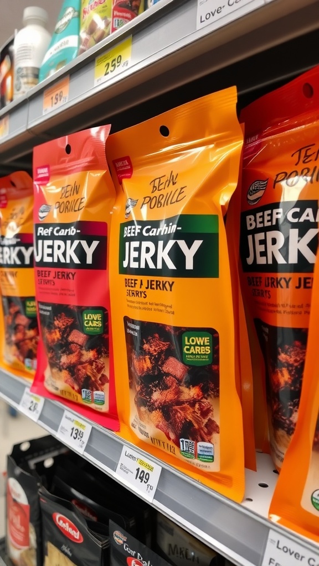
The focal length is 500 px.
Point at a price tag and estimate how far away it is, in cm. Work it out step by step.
Position in the image: (138, 472)
Edge pixels: (122, 450), (154, 494)
Size in the image = sqrt((154 - 122)**2 + (494 - 450)**2) = 54 px
Physical size ~ 3.4 cm
Distance = focal length * physical size / size in the image = 500 * 3.4 / 54 = 31.5 cm
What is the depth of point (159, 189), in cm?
31.8
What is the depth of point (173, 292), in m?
0.295
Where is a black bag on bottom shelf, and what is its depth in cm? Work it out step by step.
Position in the image: (123, 502)
Edge pixels: (82, 458), (152, 538)
Size in the image = sqrt((152 - 82)**2 + (538 - 458)**2) = 106 px
Physical size ~ 8.9 cm
Distance = focal length * physical size / size in the image = 500 * 8.9 / 106 = 42.0 cm
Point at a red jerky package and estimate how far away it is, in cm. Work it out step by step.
Position in the image: (75, 273)
Edge pixels: (71, 135), (82, 414)
Size in the image = sqrt((82 - 71)**2 + (414 - 135)**2) = 279 px
Physical size ~ 21.2 cm
Distance = focal length * physical size / size in the image = 500 * 21.2 / 279 = 38.0 cm
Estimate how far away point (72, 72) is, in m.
0.361
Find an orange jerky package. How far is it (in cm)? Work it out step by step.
Position in the image: (177, 288)
Edge pixels: (171, 110), (185, 472)
Size in the image = sqrt((185 - 171)**2 + (472 - 110)**2) = 362 px
Physical size ~ 21.8 cm
Distance = focal length * physical size / size in the image = 500 * 21.8 / 362 = 30.1 cm
